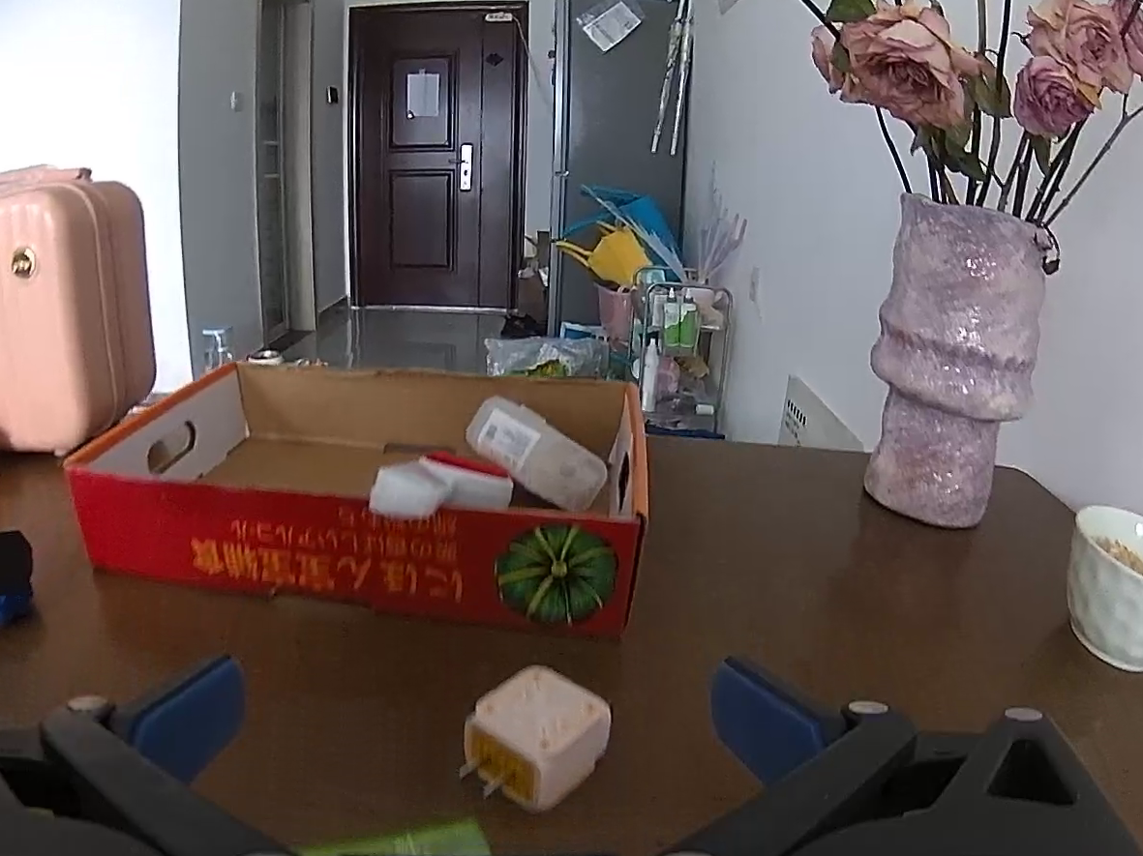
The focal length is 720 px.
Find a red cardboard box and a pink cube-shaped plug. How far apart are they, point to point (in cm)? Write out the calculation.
Red cardboard box: at (305, 548), depth ≈ 35.5 cm
Pink cube-shaped plug: at (539, 737), depth ≈ 24.7 cm
Offset in the image plane ≈ 12.4 cm
Depth offset = 35.5 - 24.7 = 10.8 cm
Distance = sqrt(offset in the image plane^2 + depth offset^2) = sqrt(12.4^2 + 10.8^2) = 16.4 cm
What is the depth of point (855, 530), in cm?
46.1
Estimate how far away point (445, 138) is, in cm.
423.0
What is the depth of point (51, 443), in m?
0.534
